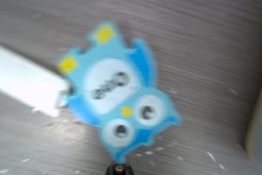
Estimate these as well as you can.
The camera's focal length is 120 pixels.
Prompt: What offset, measured in the gripper's frame, separates the fingertips from the blue owl block at (x=118, y=94)? Tell me briefly.
Response: About 1 mm right, 62 mm up and 2 mm forward.

Prompt: Say whether I should move up or down, in my camera's view, to point at the white cover at (x=19, y=79). Tell me briefly.
Response: Up, in the camera frame.

Prompt: How far ahead of the fingertips is the white cover at (x=19, y=79), measured along the gripper's pointing direction? Tell me briefly.
Response: 18 mm from the fingertips.

